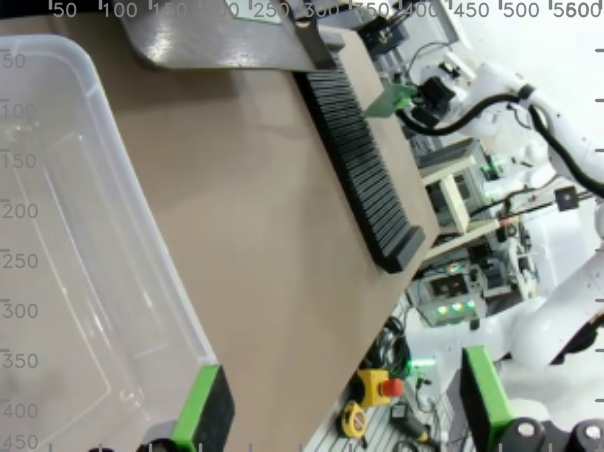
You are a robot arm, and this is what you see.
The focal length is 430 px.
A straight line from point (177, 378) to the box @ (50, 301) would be 12.7 cm long.
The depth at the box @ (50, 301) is 31.0 cm.
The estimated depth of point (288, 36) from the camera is 61.2 cm.
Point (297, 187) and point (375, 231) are 19.6 cm apart.
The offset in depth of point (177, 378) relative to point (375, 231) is -42.6 cm.
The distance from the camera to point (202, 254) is 46.2 cm.
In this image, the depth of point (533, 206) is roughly 251.5 cm.
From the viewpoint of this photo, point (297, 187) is 64.5 cm away.
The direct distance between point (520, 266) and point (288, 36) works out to 264.9 cm.
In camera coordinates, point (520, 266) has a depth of 269.3 cm.
